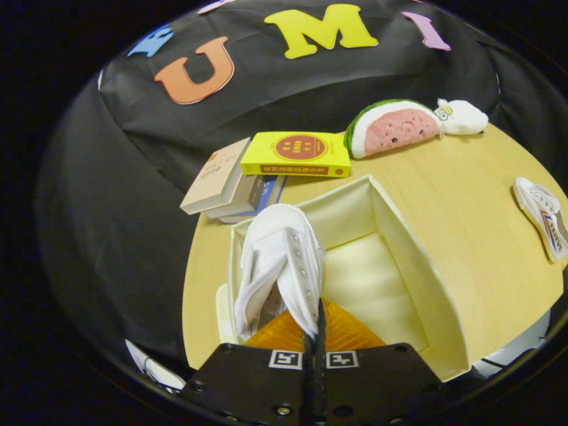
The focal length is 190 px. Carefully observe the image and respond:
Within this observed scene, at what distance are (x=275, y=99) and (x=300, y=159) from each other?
37.1 cm

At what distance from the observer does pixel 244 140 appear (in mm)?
573

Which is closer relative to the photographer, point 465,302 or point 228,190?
point 465,302

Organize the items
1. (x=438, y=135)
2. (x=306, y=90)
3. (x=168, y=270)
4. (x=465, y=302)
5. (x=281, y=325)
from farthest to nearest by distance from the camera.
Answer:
1. (x=168, y=270)
2. (x=306, y=90)
3. (x=438, y=135)
4. (x=465, y=302)
5. (x=281, y=325)

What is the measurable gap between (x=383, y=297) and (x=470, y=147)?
564 mm

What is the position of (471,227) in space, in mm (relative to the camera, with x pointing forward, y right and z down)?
(220, 341, 30)

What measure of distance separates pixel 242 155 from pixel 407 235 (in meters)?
0.49

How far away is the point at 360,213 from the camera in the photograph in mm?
247

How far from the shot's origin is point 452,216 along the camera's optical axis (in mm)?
257

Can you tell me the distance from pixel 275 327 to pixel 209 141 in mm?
800

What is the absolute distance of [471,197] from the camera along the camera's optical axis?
25.1cm

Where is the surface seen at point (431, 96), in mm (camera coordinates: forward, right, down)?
(470, 587, -601)

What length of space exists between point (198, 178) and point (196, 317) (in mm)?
444

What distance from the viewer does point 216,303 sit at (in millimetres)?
355

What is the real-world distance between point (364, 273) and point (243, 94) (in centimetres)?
73.6

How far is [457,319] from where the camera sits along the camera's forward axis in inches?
2.93

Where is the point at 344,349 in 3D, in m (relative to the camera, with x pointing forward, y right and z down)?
(0.067, 0.025, 0.079)

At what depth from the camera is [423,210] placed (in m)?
0.30

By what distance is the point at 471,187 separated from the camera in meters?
0.26

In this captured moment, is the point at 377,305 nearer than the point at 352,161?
Yes

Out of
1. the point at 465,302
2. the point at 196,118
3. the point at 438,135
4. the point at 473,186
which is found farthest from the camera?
the point at 196,118

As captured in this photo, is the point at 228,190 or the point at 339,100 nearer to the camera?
the point at 228,190

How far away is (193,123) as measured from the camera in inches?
24.88
